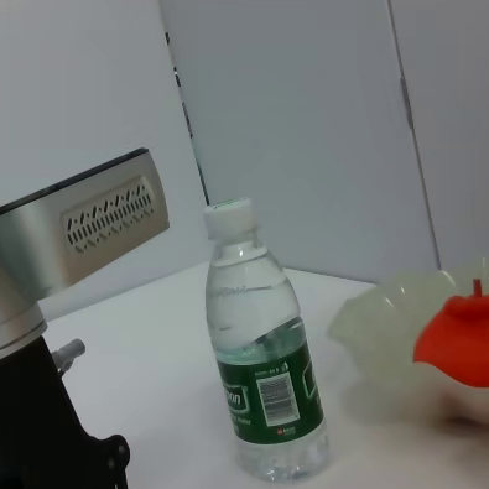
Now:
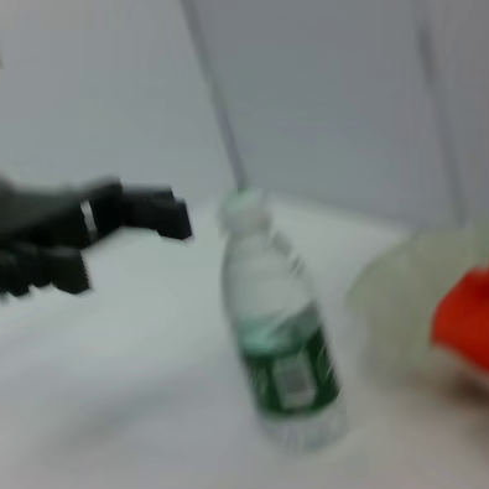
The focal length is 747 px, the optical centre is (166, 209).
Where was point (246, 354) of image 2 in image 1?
[229, 367]
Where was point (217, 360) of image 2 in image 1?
[194, 402]
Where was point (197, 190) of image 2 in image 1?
[173, 254]
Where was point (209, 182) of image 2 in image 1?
[186, 248]
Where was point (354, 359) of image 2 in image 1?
[336, 397]
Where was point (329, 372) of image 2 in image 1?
[313, 394]
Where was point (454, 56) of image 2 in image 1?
[429, 106]
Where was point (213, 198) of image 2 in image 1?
[189, 264]
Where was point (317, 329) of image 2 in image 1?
[302, 348]
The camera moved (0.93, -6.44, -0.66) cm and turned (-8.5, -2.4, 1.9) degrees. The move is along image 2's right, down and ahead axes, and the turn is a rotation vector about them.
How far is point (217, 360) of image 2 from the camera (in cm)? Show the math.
Same point in image 1: (194, 402)
Lens distortion: small
With the camera's turn undone = (194, 402) rotated by (8.5, 2.4, -1.9) degrees = (229, 286)
Disparity in y = 286 − 360 = -74 px
Pixels from centre = 286 − 209 = 77 px
Depth = (focal length × move down − pixels from centre × move ahead) ÷ disparity = (747 × (-6.44) − 77 × (-0.66)) ÷ (-74) = (-4810.68 − (-50.82)) ÷ (-74) = -4759.86 ÷ (-74) = 64.3 cm
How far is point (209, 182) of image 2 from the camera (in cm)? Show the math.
Same point in image 1: (186, 248)
Lens distortion: small
With the camera's turn undone = (186, 248) rotated by (8.5, 2.4, -1.9) degrees = (217, 136)
Disparity in y = 136 − 182 = -46 px
Pixels from centre = 136 − 209 = -73 px
Depth = (focal length × move down − pixels from centre × move ahead) ÷ disparity = (747 × (-6.44) − (-73) × (-0.66)) ÷ (-46) = (-4810.68 − 48.18) ÷ (-46) = -4858.86 ÷ (-46) = 105.6 cm
